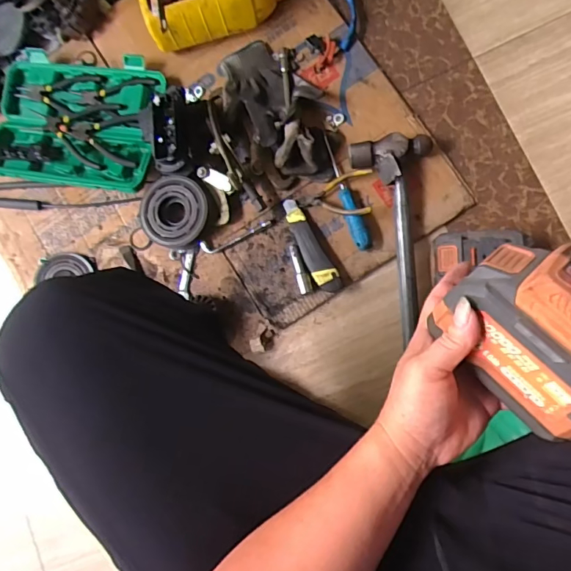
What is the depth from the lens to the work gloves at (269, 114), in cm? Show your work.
Opposite edges: (242, 47), (319, 180)
Real size across the line of sight ~ 23.8 cm
Apparent size = sqrt((319 - 242)**2 + (180 - 47)**2) = 154 px
Focal length ~ 460 px
Depth = focal length * real size / apparent size = 460 * 23.8 / 154 = 71.1 cm
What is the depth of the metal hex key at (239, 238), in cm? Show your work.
Opposite edges: (199, 248), (274, 223)
Real size across the line of sight ~ 12.4 cm
Apparent size = sqrt((274 - 199)**2 + (248 - 223)**2) = 79 px
Depth = focal length * real size / apparent size = 460 * 12.4 / 79 = 72.2 cm
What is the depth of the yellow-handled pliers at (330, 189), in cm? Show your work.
Opposite edges: (303, 207), (371, 207)
Real size across the line of sight ~ 10.1 cm
Apparent size = 371 - 303 = 68 px
Depth = focal length * real size / apparent size = 460 * 10.1 / 68 = 68.3 cm
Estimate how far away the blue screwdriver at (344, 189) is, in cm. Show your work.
Opposite edges: (323, 135), (371, 248)
Real size across the line of sight ~ 18.6 cm
Apparent size = sqrt((371 - 323)**2 + (248 - 135)**2) = 123 px
Depth = focal length * real size / apparent size = 460 * 18.6 / 123 = 69.6 cm
